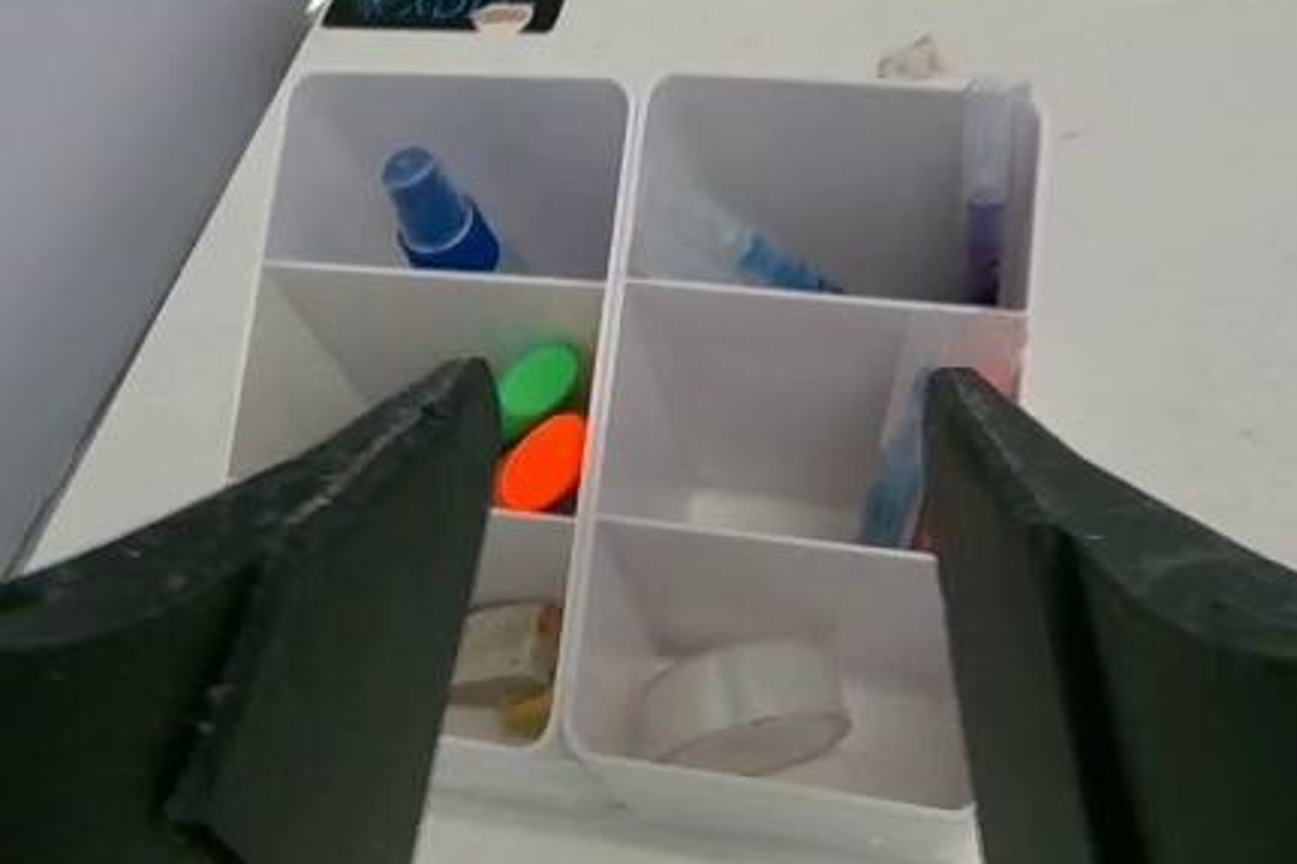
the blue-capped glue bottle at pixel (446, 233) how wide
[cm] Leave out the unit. 2.0
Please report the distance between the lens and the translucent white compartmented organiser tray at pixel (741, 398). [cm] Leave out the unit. 30.9
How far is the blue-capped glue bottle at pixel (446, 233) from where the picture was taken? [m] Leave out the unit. 0.296
